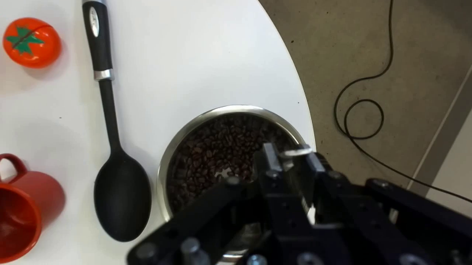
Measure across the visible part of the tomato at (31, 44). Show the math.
True size ≈ 5.8 cm
Edge pixels: (23, 66), (41, 20)
Apparent size = √((41 - 23)² + (66 - 20)²) = 49 px
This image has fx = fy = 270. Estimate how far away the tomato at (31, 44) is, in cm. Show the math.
Distance = focal length · true size / apparent size = 270 · 5.8 / 49 = 32.0 cm
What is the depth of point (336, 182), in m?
0.123
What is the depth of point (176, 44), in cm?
37.8
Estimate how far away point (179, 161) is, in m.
0.352
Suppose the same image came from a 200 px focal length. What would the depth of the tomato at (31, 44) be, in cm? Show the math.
Distance = focal length · true size / apparent size = 200 · 5.8 / 49 = 23.7 cm
